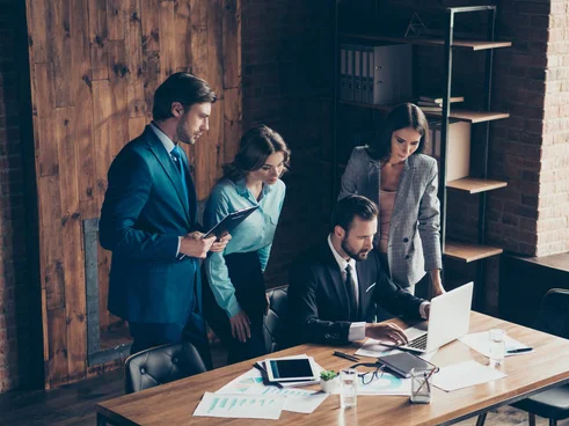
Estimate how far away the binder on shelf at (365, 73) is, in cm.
640.6
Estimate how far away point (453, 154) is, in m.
6.158
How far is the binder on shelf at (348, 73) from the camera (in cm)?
652.0
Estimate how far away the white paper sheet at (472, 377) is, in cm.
406.6
